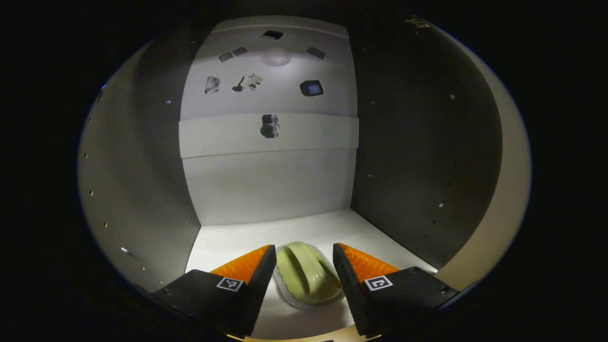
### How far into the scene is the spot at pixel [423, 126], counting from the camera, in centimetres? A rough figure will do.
The depth is 16 cm.

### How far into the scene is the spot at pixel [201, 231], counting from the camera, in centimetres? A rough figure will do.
The depth is 24 cm.

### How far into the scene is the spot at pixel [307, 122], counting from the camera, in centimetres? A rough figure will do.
The depth is 27 cm.

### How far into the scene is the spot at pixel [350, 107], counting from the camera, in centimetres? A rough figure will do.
The depth is 29 cm.

